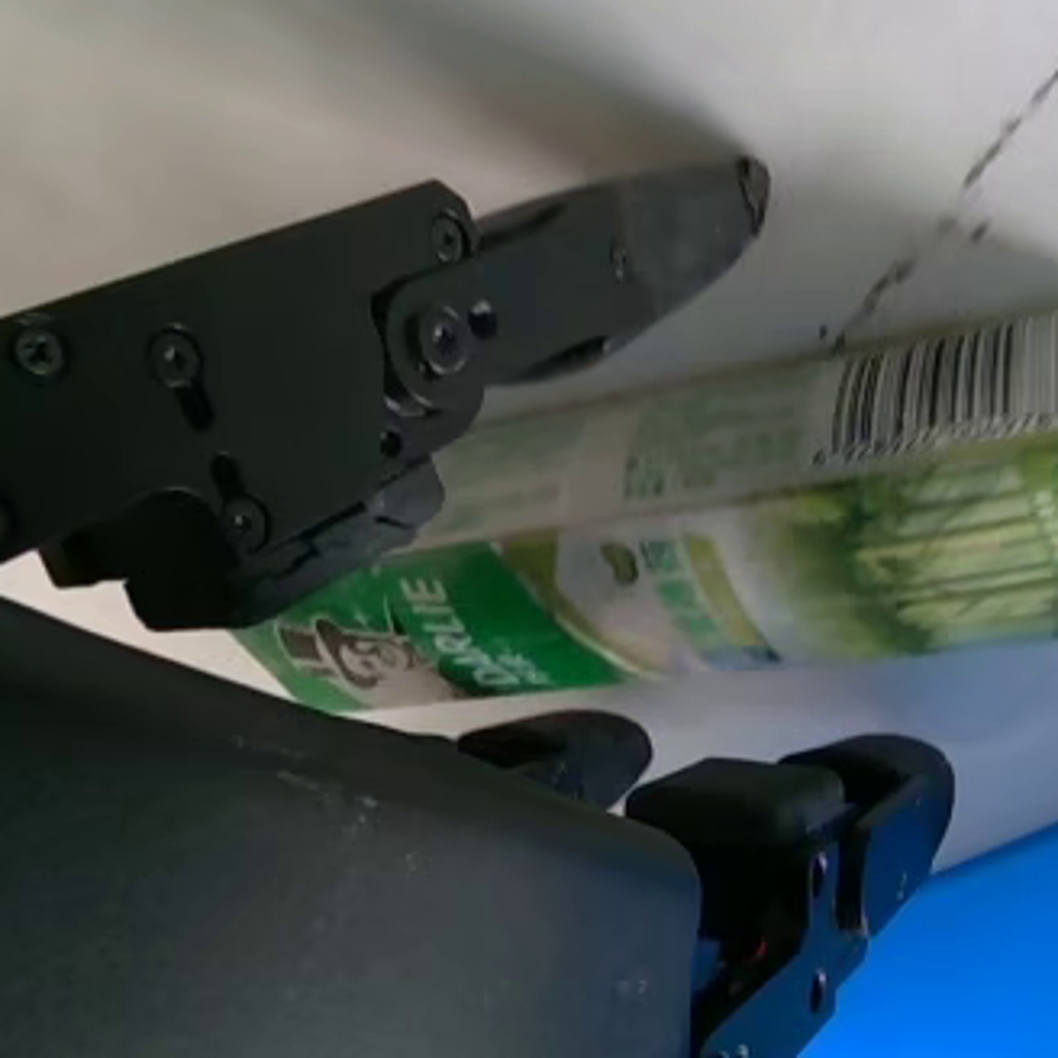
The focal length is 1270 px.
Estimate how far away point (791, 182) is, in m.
0.148
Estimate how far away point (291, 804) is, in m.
0.066
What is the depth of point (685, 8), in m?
0.135
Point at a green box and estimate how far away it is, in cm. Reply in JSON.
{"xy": [933, 491], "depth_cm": 14.5}
